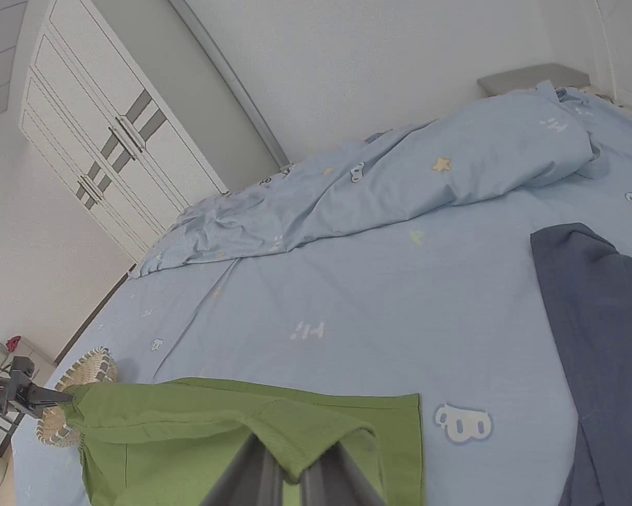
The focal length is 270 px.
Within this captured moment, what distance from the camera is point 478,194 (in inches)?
16.15

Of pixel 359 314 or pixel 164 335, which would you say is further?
pixel 164 335

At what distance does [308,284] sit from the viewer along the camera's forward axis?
18.02 inches

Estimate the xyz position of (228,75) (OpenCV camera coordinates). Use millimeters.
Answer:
(-473, -1034, 1363)

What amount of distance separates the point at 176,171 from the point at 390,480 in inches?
59.86

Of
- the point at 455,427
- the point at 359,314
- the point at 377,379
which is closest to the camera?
the point at 455,427

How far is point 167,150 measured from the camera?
47.81 inches

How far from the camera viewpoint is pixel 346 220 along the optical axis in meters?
0.522

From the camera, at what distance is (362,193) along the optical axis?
0.520 meters

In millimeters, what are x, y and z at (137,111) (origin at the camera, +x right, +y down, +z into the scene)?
(-859, -734, 1091)

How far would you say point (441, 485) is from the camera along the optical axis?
0.162 meters

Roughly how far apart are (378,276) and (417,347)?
0.137m

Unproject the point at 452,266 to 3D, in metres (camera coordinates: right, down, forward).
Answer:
(0.183, 0.015, 0.345)

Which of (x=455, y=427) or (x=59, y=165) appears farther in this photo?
(x=59, y=165)

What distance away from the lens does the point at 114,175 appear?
4.752 ft

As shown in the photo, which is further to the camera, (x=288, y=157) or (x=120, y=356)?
(x=288, y=157)

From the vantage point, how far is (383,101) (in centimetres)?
126.6

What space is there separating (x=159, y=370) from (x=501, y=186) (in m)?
0.700

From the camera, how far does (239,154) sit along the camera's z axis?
4.601 feet

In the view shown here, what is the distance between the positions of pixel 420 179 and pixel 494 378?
34.7cm

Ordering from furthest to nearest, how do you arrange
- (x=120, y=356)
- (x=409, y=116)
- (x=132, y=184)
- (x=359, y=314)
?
(x=132, y=184)
(x=409, y=116)
(x=120, y=356)
(x=359, y=314)

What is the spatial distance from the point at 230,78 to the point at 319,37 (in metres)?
0.563

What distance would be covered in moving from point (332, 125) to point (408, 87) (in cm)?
44.5
